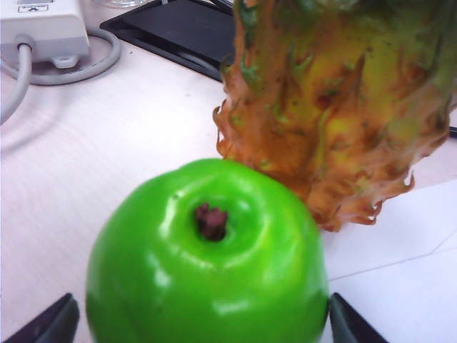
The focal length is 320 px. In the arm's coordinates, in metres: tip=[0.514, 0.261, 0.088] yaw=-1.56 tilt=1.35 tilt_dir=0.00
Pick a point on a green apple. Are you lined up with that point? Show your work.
Green apple: pixel (208, 271)
Going straight down, the gripper lands at: (202, 297)
Error right in the image ≈ 0.001 m
Error up in the image ≈ -0.005 m (measured in the arm's xy plane; from this camera angle, the point appears above the landing spot)
Image right, in the arm's axes = (cos(yaw), sin(yaw)) = (cos(-1.56), sin(-1.56)) = (0.011, -1.000)
Image up, in the arm's axes = (-sin(yaw), cos(yaw)) = (1.000, 0.011)
Move = error right × image right + error up × image up = 0.001 × (0.011, -1.000) + (-0.005) × (1.000, 0.011) = (-0.005, -0.001) m
New position = tip + move = (0.514, 0.261) + (-0.005, -0.001) = (0.509, 0.260) m
Length of the move = √((-0.005)² + (-0.001)²) = 0.005 m
Lined up (within 0.02 m)? 0.005 < 0.02, so yes
